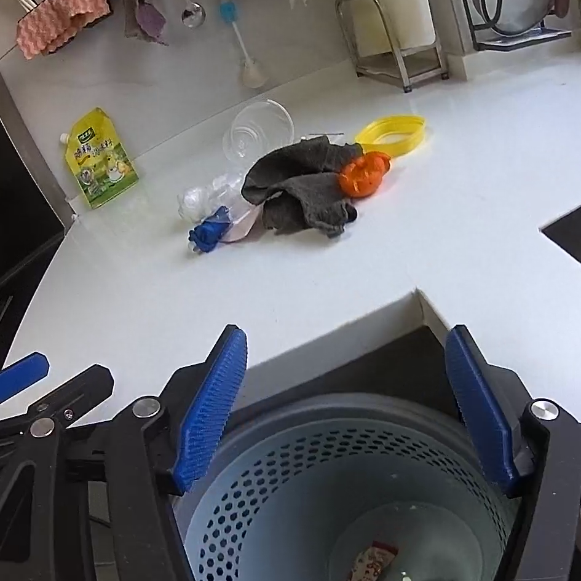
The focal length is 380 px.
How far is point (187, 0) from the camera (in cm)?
50.7
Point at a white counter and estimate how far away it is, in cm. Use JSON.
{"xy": [498, 208], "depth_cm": 26.9}
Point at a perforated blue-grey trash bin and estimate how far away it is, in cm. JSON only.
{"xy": [283, 466], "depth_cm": 28.8}
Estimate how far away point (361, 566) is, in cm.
32.6
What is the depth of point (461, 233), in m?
0.260
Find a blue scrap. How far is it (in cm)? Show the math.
Location: (209, 236)
Opposite edges: (194, 246), (231, 216)
Size in pixels = √((231 − 194)² + (246 − 216)²) = 48 px
Actual size ≈ 4.6 cm
Distance = focal length × actual size / size in pixels = 380 × 4.6 / 48 = 36.4 cm
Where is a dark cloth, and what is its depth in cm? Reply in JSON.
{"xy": [298, 190], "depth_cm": 30.9}
